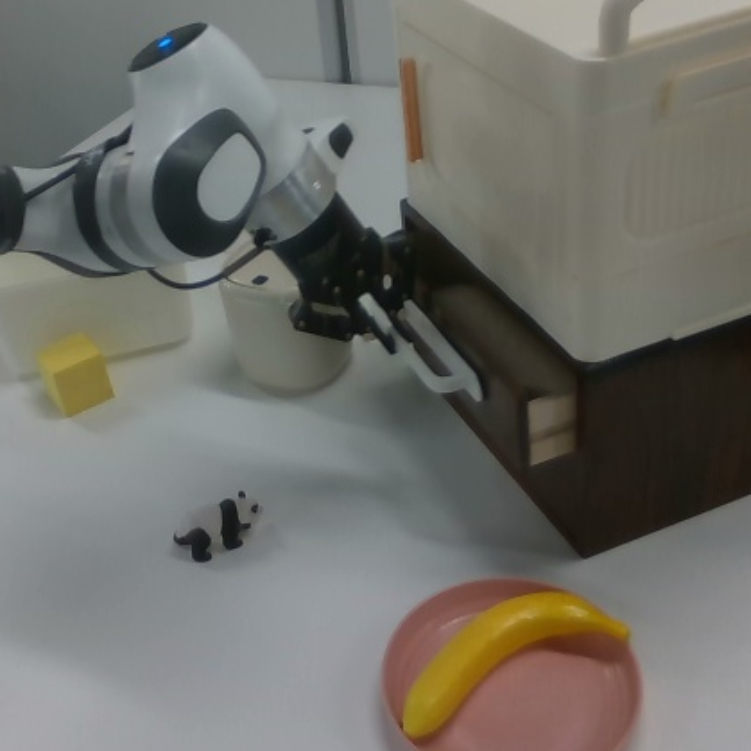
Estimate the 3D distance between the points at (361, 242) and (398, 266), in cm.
5.6
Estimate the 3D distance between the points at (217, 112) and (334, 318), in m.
0.262
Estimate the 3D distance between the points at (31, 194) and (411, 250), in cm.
32.7
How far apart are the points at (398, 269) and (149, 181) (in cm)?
28.2
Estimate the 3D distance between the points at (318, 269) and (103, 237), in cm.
19.2
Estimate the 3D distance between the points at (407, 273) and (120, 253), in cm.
27.2
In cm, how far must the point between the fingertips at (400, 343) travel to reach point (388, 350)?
1.9
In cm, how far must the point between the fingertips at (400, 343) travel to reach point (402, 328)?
2.6
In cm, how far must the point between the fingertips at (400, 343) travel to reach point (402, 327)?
2.8
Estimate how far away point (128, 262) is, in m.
0.816
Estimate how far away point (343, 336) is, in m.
0.976
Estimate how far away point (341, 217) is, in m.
0.897
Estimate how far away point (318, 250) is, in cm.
89.3
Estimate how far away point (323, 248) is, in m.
0.894
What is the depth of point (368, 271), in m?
0.937
